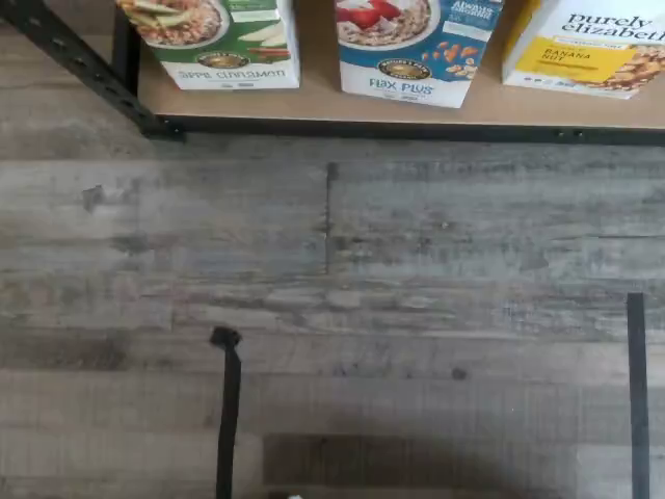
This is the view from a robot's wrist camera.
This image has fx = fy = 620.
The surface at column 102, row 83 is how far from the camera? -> Roughly 22.2 in from the viewpoint.
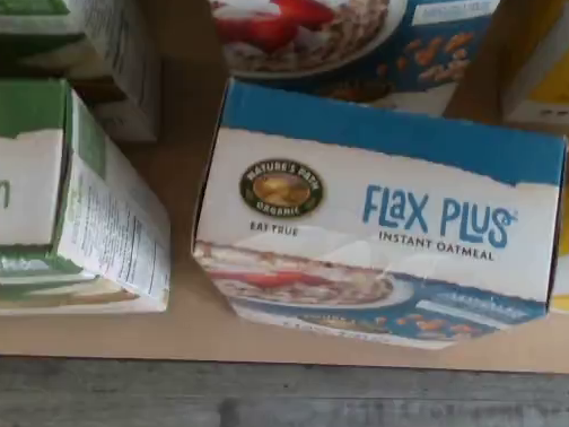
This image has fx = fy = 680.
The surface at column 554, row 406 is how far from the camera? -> Roughly 19.1 in from the viewpoint.
